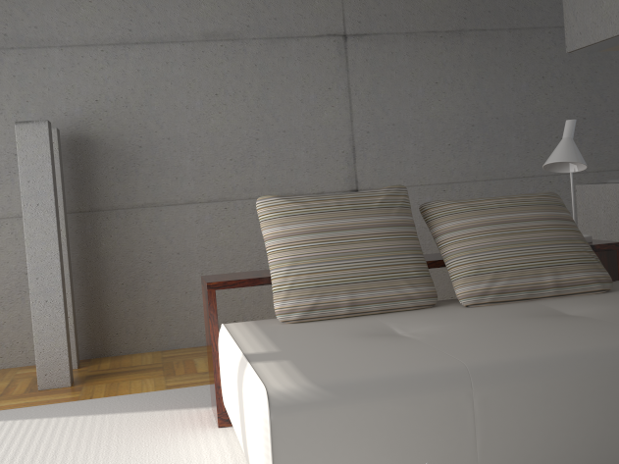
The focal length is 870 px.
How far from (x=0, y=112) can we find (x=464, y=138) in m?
3.56

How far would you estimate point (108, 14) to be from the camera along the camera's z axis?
6425mm

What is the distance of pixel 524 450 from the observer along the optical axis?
286cm

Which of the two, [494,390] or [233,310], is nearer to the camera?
[494,390]

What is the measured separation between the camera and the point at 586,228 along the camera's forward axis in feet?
20.1

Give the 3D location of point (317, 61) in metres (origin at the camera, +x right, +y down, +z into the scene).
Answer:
(0.06, -1.33, 6.74)

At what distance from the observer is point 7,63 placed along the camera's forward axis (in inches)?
248

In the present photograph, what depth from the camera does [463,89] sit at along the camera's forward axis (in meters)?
6.97

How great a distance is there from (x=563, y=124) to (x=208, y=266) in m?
3.15

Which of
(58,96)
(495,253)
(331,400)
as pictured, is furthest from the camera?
(58,96)

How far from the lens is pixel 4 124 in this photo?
20.7ft

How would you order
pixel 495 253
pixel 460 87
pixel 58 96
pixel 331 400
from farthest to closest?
pixel 460 87, pixel 58 96, pixel 495 253, pixel 331 400

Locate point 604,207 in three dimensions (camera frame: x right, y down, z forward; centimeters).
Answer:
(201, -17, 585)

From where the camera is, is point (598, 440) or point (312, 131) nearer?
point (598, 440)

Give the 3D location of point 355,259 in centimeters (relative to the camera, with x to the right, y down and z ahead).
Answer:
(22, 13, 410)

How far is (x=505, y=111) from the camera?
23.1ft

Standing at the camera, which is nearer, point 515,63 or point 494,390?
point 494,390

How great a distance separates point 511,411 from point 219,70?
4.38m

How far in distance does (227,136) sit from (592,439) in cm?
428

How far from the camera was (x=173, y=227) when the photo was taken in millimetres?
6572

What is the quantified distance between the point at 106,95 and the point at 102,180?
0.63 metres

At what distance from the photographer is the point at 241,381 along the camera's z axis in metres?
3.23

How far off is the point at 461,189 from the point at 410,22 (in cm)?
140
